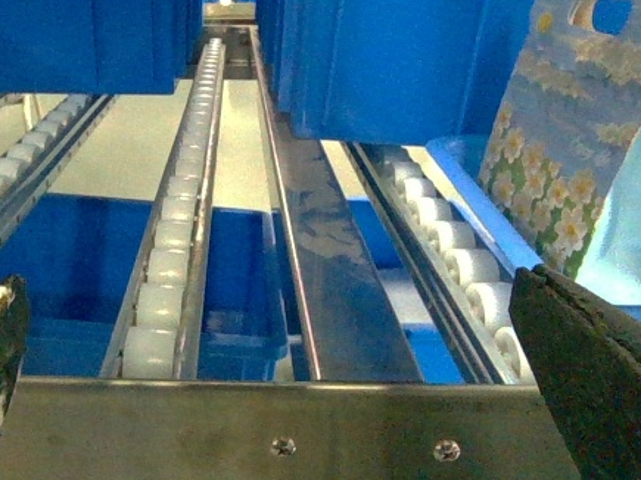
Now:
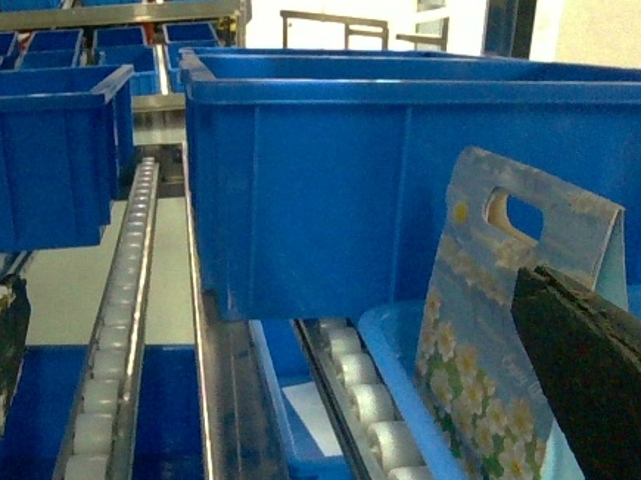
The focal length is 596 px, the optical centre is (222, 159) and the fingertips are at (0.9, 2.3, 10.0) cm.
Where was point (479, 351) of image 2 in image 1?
[547, 143]
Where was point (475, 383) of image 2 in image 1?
[539, 172]
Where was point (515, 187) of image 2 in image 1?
out of view
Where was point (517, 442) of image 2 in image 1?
[575, 207]
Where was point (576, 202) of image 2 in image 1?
out of view
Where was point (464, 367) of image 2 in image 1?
[530, 162]
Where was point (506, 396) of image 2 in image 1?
[569, 172]
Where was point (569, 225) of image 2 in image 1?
out of view
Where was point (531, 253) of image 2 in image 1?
[613, 41]
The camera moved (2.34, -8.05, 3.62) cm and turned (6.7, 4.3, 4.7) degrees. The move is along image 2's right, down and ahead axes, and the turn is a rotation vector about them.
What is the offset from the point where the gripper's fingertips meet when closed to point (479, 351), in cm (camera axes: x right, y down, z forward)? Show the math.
Match in image 1: (547, 143)
Lens distortion: small
Corrected for the turn = (547, 143) rotated by (-6.7, -4.3, -4.7) degrees = (492, 188)
Disparity in y = 188 - 351 = -163 px
Pixels from centre = 188 - 159 = 29 px
Depth = (focal length × move down - pixels from centre × move ahead) / disparity = (596 × (-8.05) - 29 × 3.62) / (-163) = (-4797.8 - 104.98) / (-163) = -4902.78 / (-163) = 30.1 cm
Right of the camera ≈ 13.1 cm
Down from the camera ≈ 9.8 cm
Offset = (right, down, depth) - fingertips = (13.1, 9.8, 30.1) - (0.9, 2.3, 10.0) = (12.2, 7.5, 20.1) cm
Between the fingers? no
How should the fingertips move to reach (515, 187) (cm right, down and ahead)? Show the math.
Match in image 1: out of view, so can't triangulate
Depth ≈ 28.3 cm
Right of the camera = (x - centre x) × depth / focal length = (515 - 222) × 28.3 / 596 = 13.9 cm
Down from the camera = (y - centre y) × depth / focal length = (187 - 159) × 28.3 / 596 = 1.3 cm
Offset = (right, down, depth) - fingertips = (13.9, 1.3, 28.3) - (0.9, 2.3, 10.0) = (13.0, -1.0, 18.3) cm
Between the fingers? no
